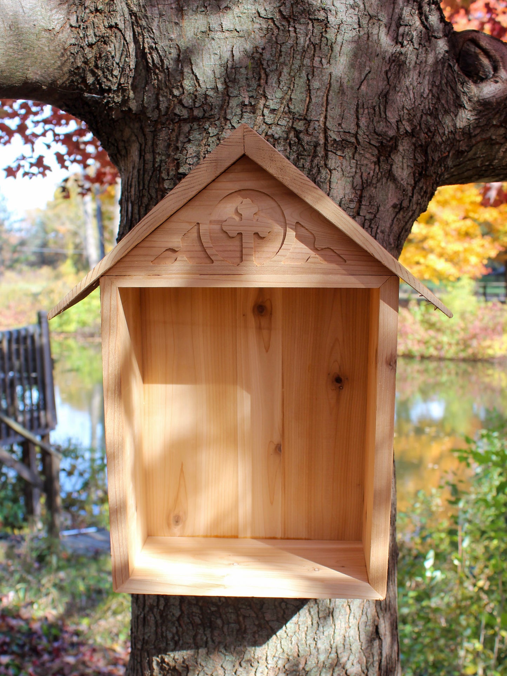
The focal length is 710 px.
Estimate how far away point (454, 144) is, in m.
0.936
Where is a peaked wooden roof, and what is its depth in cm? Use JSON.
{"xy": [218, 167], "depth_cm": 74.5}
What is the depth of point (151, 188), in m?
0.910
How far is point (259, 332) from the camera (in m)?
0.908
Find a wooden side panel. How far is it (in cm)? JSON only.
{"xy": [379, 430], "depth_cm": 78.2}
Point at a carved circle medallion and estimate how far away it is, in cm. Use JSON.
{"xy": [245, 228], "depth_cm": 75.8}
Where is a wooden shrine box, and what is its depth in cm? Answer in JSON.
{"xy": [248, 385], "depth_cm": 91.9}
